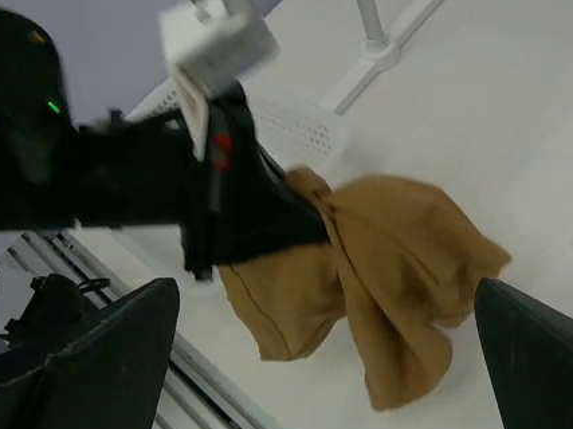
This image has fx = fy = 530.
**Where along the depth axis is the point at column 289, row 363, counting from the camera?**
Its depth is about 572 millimeters.

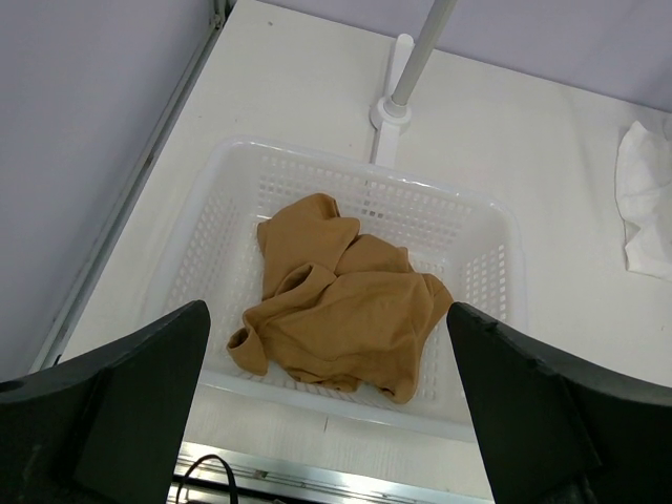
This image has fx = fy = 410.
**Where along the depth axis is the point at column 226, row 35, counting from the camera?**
Its depth is about 664 millimeters.

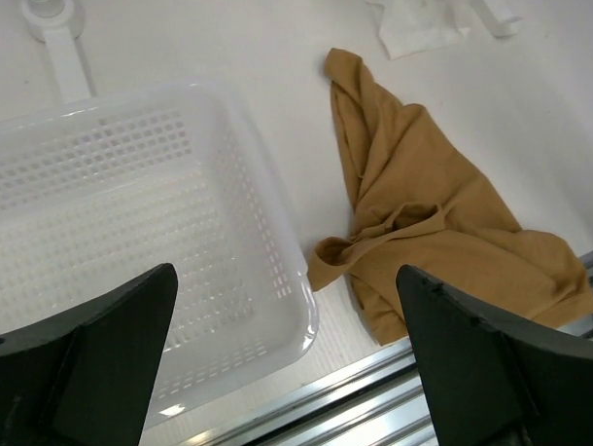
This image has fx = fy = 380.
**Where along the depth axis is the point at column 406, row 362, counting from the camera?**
Its depth is about 404 millimeters.

